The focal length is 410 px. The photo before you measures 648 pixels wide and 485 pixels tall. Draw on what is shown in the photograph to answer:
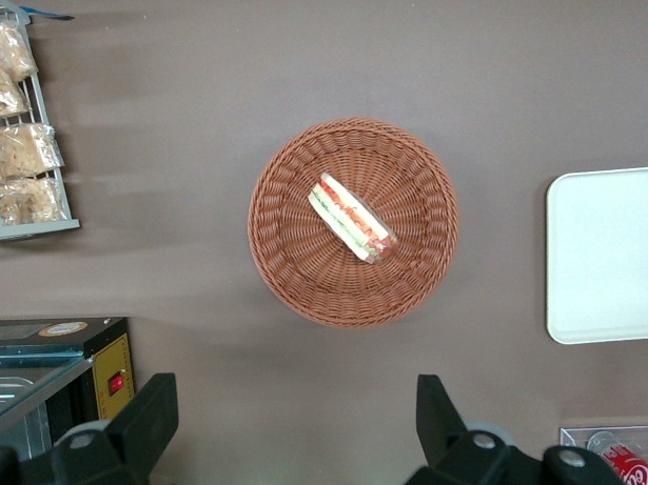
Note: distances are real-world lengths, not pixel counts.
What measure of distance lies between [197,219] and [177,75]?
21.3 centimetres

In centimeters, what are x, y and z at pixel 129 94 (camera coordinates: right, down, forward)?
(-28.9, -22.0, 61.1)

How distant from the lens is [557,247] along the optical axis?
0.616 m

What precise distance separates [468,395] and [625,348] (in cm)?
25.8

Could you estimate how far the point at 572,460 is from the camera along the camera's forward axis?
92 mm

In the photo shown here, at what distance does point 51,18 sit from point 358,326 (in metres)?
0.629

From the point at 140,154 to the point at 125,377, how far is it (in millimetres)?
346

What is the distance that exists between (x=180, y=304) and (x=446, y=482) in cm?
62.4

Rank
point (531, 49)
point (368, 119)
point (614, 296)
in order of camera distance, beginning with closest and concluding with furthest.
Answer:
point (368, 119)
point (531, 49)
point (614, 296)

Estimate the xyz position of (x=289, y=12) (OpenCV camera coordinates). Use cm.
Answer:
(-5.0, -33.0, 58.9)

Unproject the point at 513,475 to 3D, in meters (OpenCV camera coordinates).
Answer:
(0.046, 0.056, 0.097)

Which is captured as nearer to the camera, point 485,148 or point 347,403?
point 485,148

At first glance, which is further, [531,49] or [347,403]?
[347,403]

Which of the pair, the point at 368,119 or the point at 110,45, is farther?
the point at 110,45

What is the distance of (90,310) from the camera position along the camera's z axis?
2.153 ft

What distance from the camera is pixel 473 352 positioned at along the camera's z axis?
2.114 ft

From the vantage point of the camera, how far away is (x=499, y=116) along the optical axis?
1.957 feet

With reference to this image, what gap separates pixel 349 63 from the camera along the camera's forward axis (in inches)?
23.41

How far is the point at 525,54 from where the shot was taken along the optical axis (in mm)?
585

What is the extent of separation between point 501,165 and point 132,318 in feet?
2.036

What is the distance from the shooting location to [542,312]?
0.632 m

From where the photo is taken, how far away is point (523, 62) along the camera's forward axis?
0.586m

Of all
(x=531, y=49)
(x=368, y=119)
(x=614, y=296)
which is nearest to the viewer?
(x=368, y=119)
